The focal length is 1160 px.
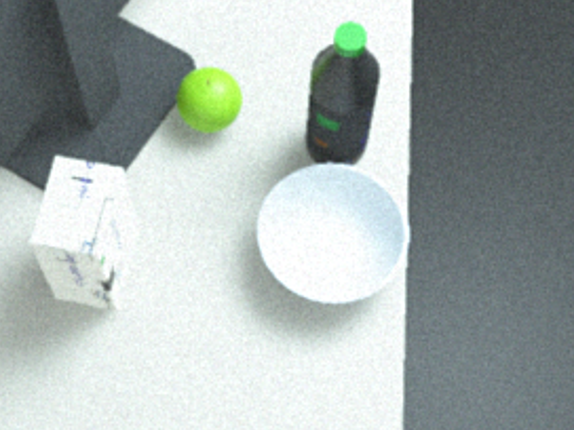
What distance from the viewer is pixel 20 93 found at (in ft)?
3.574

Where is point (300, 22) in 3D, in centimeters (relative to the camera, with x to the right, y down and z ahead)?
(1.5, -21.6, 130.2)

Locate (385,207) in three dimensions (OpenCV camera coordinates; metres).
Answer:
(0.098, -0.008, 1.181)

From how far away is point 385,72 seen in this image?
1.278m

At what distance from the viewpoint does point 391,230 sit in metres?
1.176

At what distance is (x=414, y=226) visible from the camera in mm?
2163

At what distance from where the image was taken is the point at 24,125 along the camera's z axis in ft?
3.717

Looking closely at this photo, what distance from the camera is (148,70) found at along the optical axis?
126.2cm

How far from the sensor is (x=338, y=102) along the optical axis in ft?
3.596

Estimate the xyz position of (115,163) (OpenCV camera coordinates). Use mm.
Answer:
(-182, -55, 1217)

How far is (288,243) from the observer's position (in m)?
1.188

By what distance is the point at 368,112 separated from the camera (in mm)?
1135
